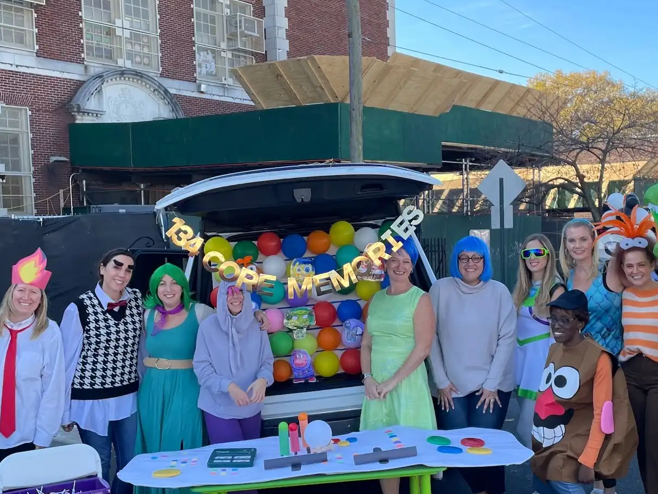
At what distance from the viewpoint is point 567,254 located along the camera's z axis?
493 centimetres

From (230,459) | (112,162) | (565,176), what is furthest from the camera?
(565,176)

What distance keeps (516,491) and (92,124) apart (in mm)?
14466

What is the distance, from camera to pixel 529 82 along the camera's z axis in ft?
142

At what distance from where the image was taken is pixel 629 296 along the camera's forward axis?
442 centimetres

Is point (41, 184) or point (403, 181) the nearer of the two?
point (403, 181)

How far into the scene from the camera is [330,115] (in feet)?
48.1

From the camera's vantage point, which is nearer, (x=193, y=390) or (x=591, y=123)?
(x=193, y=390)

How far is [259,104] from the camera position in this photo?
18031 mm

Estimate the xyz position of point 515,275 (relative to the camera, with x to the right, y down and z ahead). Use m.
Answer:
(4.12, 0.62, 16.48)

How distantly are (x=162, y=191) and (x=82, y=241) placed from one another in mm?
9055

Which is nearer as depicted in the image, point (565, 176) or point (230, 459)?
point (230, 459)

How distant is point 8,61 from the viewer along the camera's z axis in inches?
667

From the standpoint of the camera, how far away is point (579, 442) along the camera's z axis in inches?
162

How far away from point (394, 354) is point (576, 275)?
4.51 ft

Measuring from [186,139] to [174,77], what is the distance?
14.9 ft

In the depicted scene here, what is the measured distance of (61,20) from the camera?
1790 cm

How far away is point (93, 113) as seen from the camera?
714 inches

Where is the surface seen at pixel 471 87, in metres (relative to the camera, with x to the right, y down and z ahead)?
(3.59, -4.01, 19.08)

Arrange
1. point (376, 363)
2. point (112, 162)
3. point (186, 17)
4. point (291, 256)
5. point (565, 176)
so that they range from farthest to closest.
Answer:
point (565, 176) > point (186, 17) > point (112, 162) > point (291, 256) > point (376, 363)

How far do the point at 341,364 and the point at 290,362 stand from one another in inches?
14.9

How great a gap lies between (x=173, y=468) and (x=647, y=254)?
2901mm

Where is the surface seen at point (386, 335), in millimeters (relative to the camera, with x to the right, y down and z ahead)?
(353, 536, 4565)
